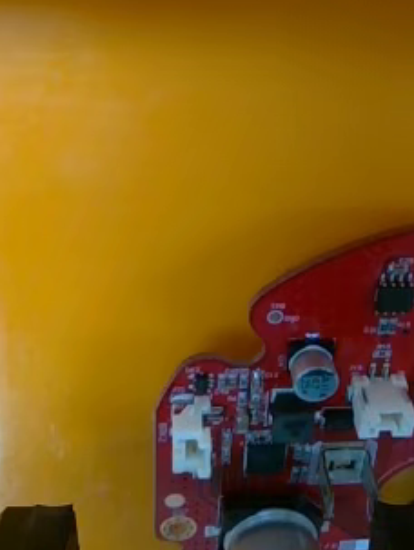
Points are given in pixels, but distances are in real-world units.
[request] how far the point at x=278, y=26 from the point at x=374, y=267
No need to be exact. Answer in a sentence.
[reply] The point at x=278, y=26 and the point at x=374, y=267 sit about 36 mm from each other.
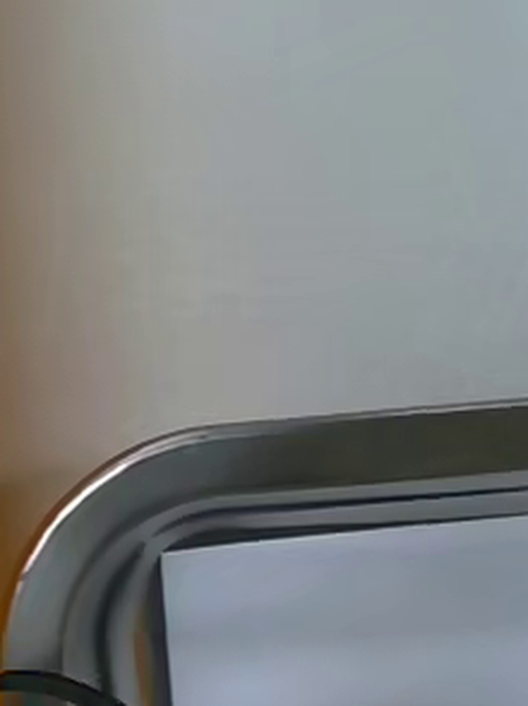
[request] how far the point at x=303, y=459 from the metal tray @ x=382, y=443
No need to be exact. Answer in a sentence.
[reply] The point at x=303, y=459 and the metal tray @ x=382, y=443 sit about 13 mm from each other.
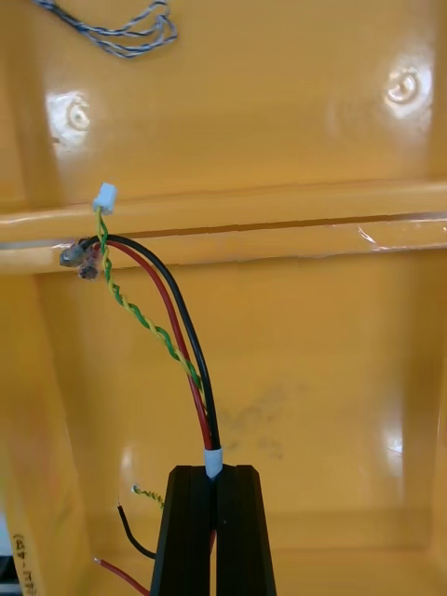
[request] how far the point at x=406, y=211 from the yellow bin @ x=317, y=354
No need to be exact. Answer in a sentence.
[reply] The point at x=406, y=211 and the yellow bin @ x=317, y=354 sit about 127 mm from each other.
